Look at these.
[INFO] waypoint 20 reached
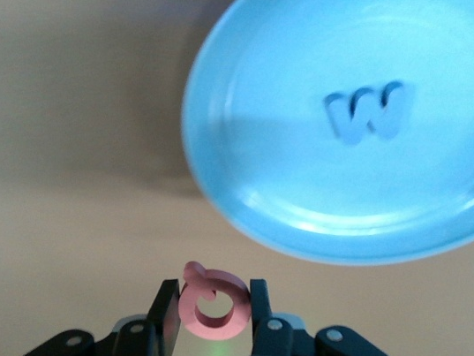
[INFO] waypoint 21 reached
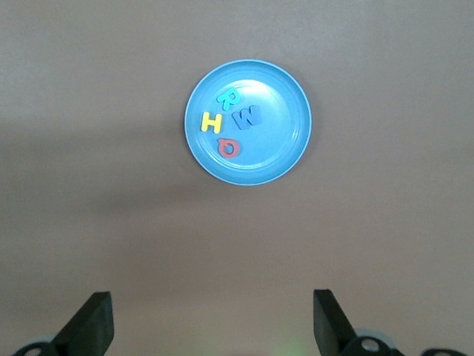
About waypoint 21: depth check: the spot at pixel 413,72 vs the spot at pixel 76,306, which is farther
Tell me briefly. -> The spot at pixel 76,306, I'd say.
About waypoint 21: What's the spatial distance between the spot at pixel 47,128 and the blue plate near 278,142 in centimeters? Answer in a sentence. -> I'd say 37.9 cm.
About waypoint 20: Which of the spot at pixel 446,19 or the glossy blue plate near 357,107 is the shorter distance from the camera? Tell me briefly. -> The spot at pixel 446,19, I think.
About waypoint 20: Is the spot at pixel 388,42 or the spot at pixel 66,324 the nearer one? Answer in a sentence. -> That would be the spot at pixel 388,42.
